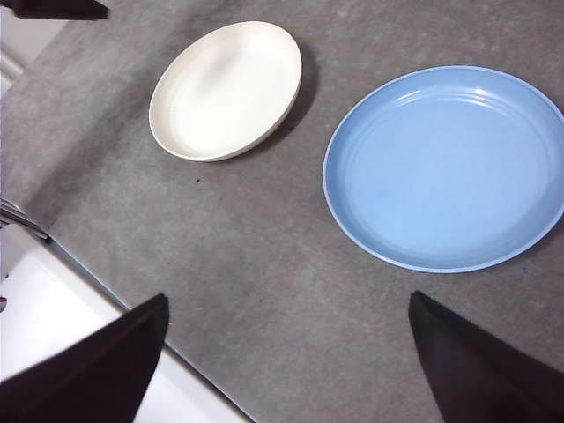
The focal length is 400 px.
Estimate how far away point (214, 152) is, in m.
0.455
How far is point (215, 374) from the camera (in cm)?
35.2
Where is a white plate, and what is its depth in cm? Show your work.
Position in the image: (226, 92)
Opposite edges: (168, 150), (287, 31)
Apparent size = √((287 - 168)² + (150 - 31)²) = 168 px
Real size ≈ 19.9 cm
Distance from the camera = focal length × real size / apparent size = 400 × 19.9 / 168 = 47.4 cm
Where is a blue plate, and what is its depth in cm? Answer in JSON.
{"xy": [443, 166], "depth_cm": 35.5}
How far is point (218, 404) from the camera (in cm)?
33.8
